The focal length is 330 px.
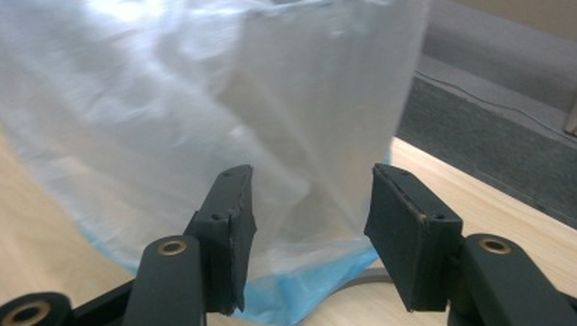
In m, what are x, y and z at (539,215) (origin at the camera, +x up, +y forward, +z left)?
(-0.056, 0.351, -0.268)

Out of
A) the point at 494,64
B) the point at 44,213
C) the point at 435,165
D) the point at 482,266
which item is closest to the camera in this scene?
the point at 482,266

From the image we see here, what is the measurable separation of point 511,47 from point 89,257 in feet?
6.74

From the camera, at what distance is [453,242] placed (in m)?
0.07

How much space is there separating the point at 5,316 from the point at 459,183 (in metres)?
0.40

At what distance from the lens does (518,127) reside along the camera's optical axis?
4.400 feet

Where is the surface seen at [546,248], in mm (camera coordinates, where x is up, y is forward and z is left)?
(-85, 328, -256)

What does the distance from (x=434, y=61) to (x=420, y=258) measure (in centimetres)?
174.9

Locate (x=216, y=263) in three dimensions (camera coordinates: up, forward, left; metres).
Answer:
(-0.022, 0.072, 0.016)

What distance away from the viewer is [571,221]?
3.543 ft

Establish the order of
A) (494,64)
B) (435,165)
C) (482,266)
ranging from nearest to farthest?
(482,266), (435,165), (494,64)

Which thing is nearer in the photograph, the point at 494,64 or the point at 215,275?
the point at 215,275

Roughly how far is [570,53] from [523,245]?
191.1 centimetres

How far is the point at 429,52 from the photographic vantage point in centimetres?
164.3

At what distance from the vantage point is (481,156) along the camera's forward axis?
1236mm

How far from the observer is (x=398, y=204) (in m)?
0.08

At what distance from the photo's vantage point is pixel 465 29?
5.905 ft

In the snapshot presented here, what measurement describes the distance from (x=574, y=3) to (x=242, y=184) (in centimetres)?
147.8

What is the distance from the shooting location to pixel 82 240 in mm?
311

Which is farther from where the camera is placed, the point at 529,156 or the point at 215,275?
the point at 529,156

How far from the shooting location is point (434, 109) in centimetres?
138.1

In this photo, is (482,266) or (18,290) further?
(18,290)

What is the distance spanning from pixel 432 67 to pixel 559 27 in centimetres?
48.4
